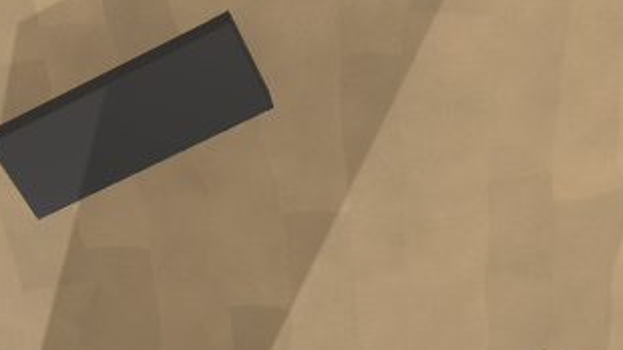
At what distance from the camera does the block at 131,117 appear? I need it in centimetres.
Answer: 20.1 centimetres
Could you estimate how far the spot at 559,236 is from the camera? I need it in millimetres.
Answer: 254 millimetres
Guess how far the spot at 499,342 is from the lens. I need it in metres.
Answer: 0.269 metres
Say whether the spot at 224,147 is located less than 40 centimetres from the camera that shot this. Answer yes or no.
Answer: Yes
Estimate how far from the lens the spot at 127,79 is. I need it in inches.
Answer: 7.7 inches
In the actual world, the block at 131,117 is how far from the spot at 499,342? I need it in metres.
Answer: 0.154 metres
